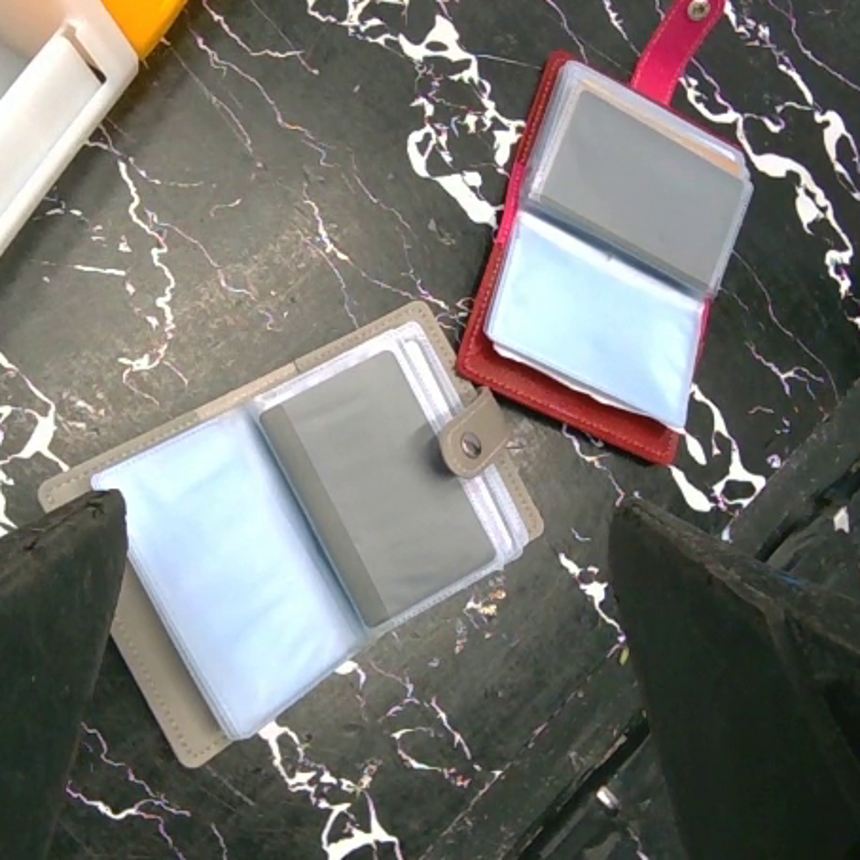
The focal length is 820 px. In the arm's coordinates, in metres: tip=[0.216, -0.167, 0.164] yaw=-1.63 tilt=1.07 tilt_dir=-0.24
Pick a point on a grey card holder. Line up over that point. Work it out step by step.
Grey card holder: pixel (215, 576)
Spot straight below the gripper: (246, 529)
Offset right in the picture: about -0.011 m
Offset up in the picture: about -0.016 m
Picture right, in the arm's axes = (cos(yaw), sin(yaw)) = (cos(-1.63), sin(-1.63)) = (-0.059, -0.998)
Picture up, in the arm's axes = (-sin(yaw), cos(yaw)) = (0.998, -0.059)
Move = offset right * picture right + offset up * picture up = -0.011 * (-0.059, -0.998) + (-0.016) * (0.998, -0.059) = (-0.015, 0.012) m
New position = tip + move = (0.216, -0.167) + (-0.015, 0.012) = (0.201, -0.155) m
Length of the move = sqrt((-0.015)^2 + 0.012^2) = 0.019 m
Lined up before the move (within 0.02 m)? 0.019 < 0.02, so yes
